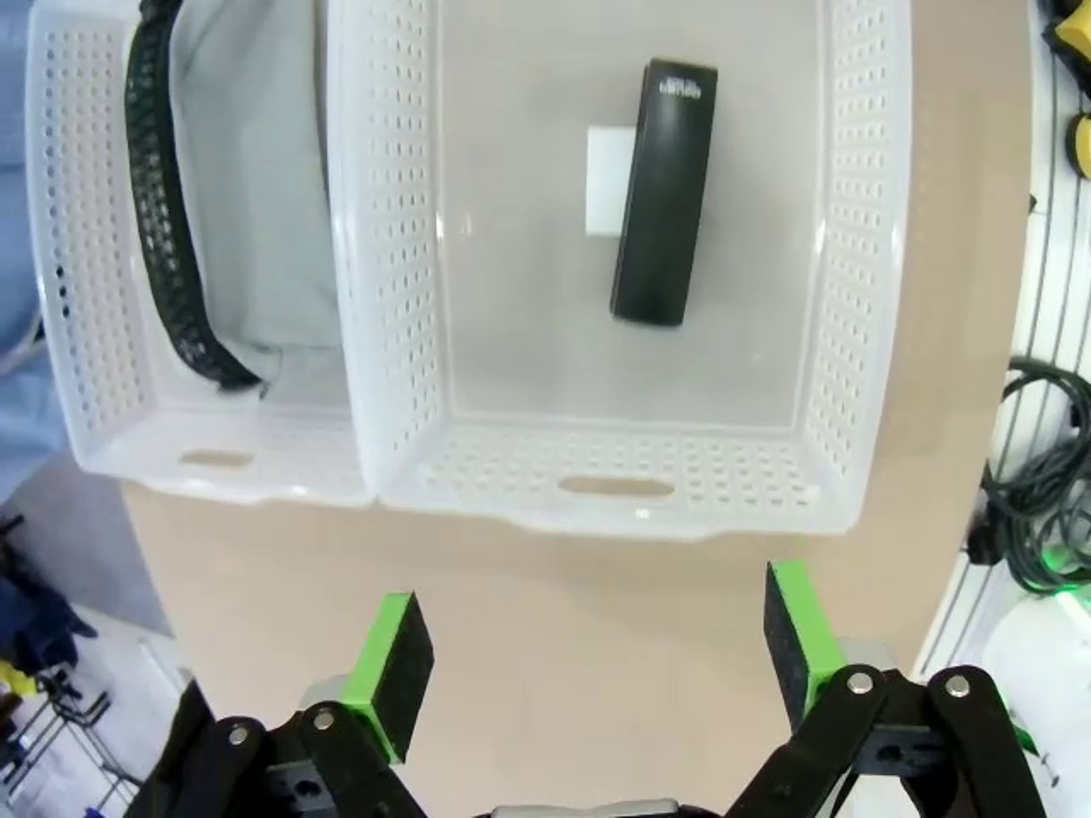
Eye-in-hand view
> How much jaw opening does the black stapler require?
A) 1.2 inches B) 0.6 inches
A
> how far away is the grey waist bag at pixel column 256, row 172 from the black stapler at pixel column 663, row 193
A) 7.5 inches B) 15.8 inches C) 3.6 inches D) 1.7 inches
A
> Let me know the depth of the black stapler.
A) 8.9 inches B) 16.9 inches
A
